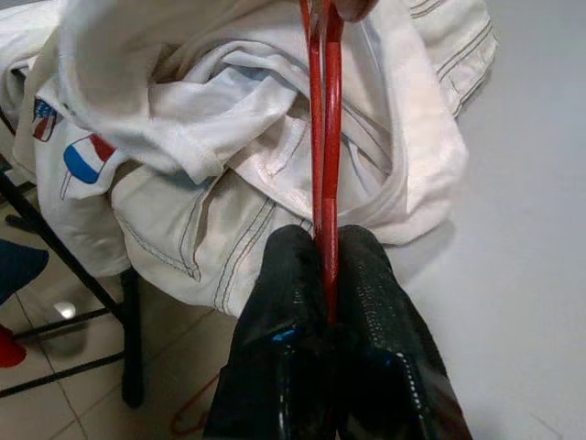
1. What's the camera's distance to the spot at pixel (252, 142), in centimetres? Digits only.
21.8
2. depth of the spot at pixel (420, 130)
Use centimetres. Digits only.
22.2
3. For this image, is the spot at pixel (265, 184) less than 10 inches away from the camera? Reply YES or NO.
YES
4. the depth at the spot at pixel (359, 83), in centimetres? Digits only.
22.9
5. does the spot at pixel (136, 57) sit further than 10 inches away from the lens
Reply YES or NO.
NO
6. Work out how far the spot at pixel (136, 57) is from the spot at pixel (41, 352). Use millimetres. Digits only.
1089
